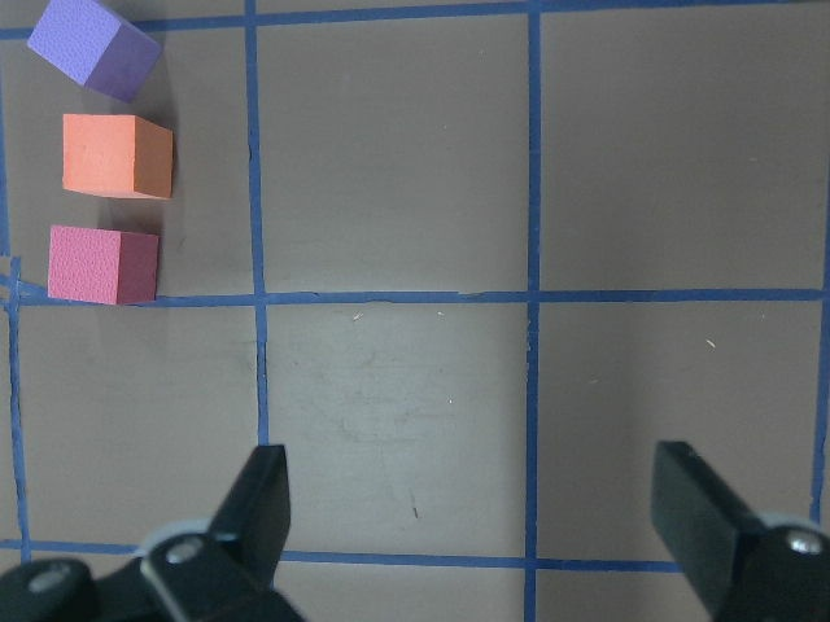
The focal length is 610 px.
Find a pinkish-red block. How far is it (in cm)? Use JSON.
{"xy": [101, 266], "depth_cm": 48.7}
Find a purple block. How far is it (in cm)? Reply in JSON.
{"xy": [79, 35], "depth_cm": 47.0}
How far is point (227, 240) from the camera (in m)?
0.536
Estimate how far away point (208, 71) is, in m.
0.523
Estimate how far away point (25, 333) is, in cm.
56.0
